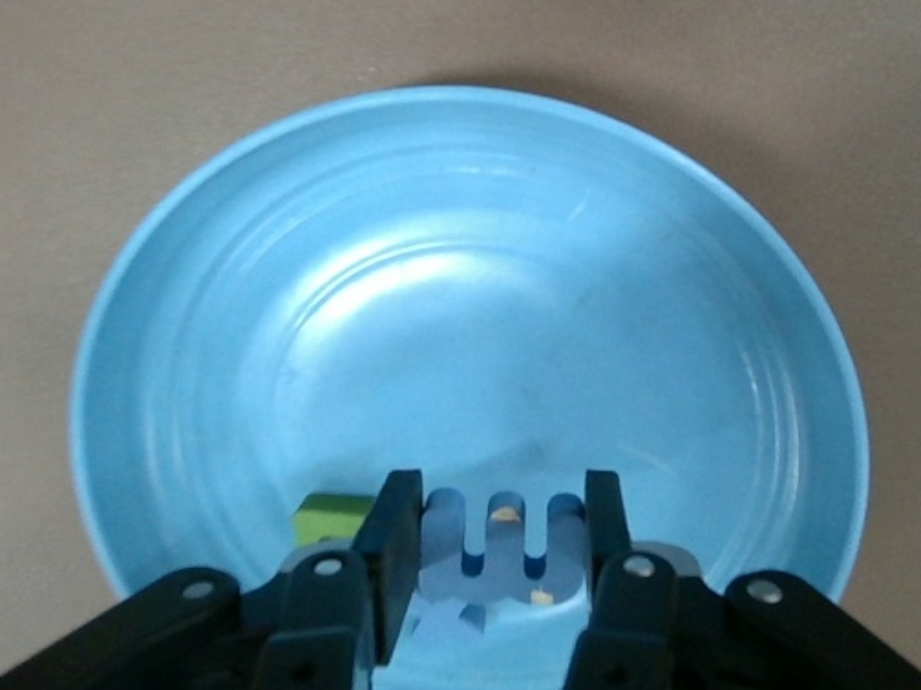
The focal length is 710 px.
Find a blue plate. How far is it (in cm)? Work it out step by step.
Position in the image: (476, 287)
Endpoints: (83, 339), (843, 343)
Apparent size = sqrt((843 - 83)^2 + (343 - 339)^2) = 760 px
Real size ≈ 18.1 cm
Depth = focal length * real size / apparent size = 710 * 18.1 / 760 = 16.9 cm
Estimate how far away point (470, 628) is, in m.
0.205
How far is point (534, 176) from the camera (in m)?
0.174
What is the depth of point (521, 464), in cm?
19.9
